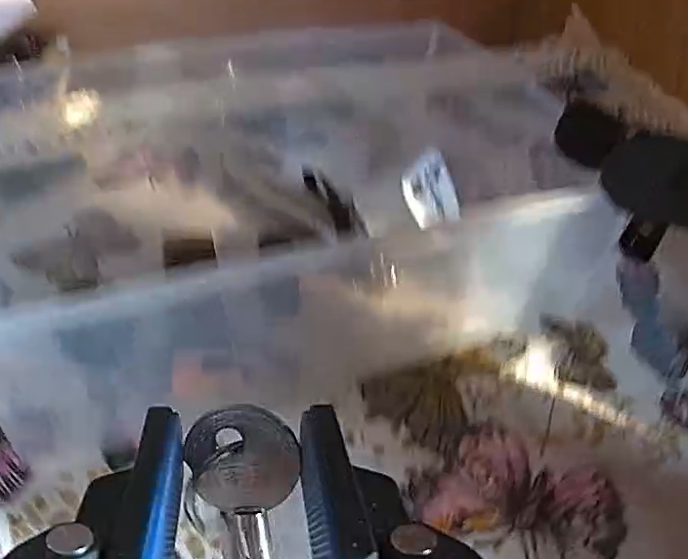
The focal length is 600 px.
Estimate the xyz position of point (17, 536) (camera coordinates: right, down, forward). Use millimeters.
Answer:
(-97, 80, 152)

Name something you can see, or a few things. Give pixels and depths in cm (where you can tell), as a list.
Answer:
- butterfly cloth (489,494): 19.4 cm
- clear plastic box (264,279)

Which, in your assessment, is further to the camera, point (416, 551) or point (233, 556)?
point (233, 556)

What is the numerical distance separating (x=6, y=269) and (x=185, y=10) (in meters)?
0.236

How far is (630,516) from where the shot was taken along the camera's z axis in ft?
0.628

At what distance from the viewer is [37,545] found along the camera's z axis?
69 millimetres

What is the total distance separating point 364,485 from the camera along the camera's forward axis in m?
0.096

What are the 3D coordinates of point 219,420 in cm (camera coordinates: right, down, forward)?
(-2.4, 2.8, 11.4)

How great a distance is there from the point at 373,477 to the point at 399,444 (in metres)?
0.110

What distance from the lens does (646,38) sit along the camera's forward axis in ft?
1.323

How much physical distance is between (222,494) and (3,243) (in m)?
0.194

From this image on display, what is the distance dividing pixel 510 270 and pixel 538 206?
30 mm

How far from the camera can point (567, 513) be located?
0.191m

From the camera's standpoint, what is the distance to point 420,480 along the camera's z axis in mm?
195

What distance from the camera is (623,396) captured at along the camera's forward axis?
9.23 inches

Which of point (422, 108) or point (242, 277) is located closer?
point (242, 277)

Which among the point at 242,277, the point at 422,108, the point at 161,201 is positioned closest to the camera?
the point at 242,277

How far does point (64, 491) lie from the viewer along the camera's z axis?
6.61 inches
